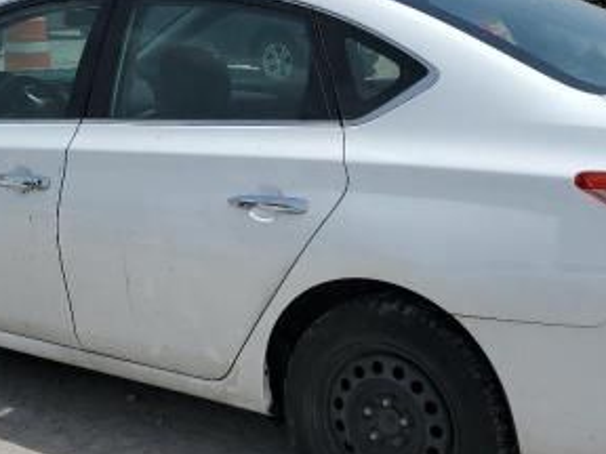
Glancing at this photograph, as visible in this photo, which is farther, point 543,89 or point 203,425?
point 203,425

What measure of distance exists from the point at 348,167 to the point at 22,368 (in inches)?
83.4

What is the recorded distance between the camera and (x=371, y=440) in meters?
3.17

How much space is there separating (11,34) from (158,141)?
94 cm

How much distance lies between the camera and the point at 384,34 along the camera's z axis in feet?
10.5

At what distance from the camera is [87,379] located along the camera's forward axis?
4468mm

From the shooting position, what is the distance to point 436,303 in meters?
2.92

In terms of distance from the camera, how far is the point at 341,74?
10.7ft

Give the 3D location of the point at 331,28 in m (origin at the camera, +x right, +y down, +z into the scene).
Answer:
(0.08, -0.59, 3.29)

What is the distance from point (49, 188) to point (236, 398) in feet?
3.17

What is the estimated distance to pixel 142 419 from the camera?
4094 millimetres

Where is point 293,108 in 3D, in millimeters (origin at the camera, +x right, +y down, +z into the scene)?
(-29, -357, 3311)

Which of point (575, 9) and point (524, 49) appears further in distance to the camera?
point (575, 9)

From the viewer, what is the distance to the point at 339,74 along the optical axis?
3255mm

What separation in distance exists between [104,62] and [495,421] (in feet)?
5.95

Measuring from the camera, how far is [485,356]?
2.92m

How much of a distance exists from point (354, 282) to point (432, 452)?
523mm

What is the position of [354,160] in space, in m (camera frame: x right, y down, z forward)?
(0.14, -0.19, 3.09)

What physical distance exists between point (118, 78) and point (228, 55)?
437 mm

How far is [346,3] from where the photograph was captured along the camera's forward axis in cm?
329

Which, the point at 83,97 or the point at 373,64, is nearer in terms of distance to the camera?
the point at 373,64
